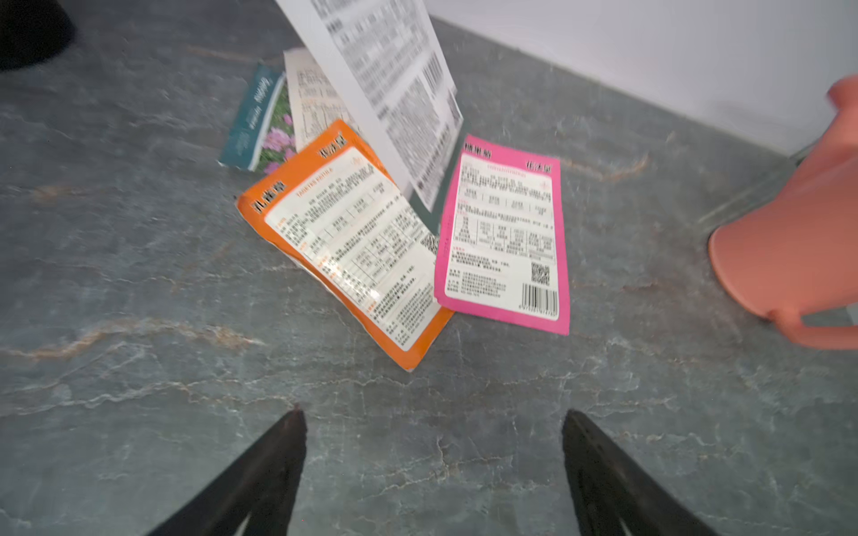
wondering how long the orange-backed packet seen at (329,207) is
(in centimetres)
17.3 cm or so.

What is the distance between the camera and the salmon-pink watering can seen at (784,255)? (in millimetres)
It's about 247 mm away.

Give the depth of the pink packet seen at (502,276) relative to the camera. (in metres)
It's about 0.246 m away.

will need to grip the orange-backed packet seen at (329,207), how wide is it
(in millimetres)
My estimate is 92 mm.

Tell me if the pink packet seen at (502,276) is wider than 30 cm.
No.

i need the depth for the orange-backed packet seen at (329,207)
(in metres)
0.233 m from the camera.

